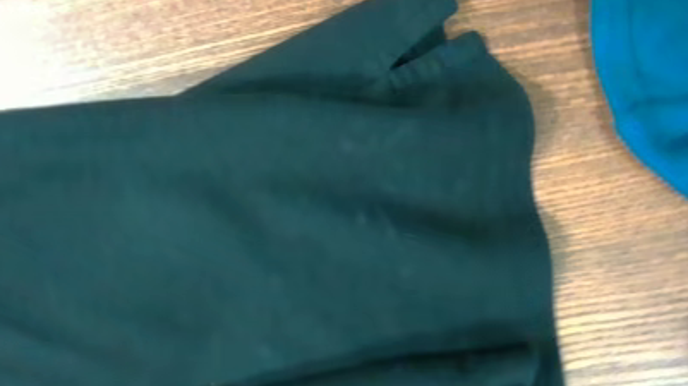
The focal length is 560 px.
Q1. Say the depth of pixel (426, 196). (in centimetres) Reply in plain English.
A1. Approximately 24 cm.

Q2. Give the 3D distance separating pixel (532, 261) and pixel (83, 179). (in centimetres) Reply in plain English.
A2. Best guess: 21 cm.

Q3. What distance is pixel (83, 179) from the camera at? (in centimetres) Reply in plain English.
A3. Roughly 26 cm from the viewpoint.

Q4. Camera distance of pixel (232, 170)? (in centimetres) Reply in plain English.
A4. Close to 25 cm.

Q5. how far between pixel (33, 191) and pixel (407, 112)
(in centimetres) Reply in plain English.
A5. Roughly 18 cm in a straight line.

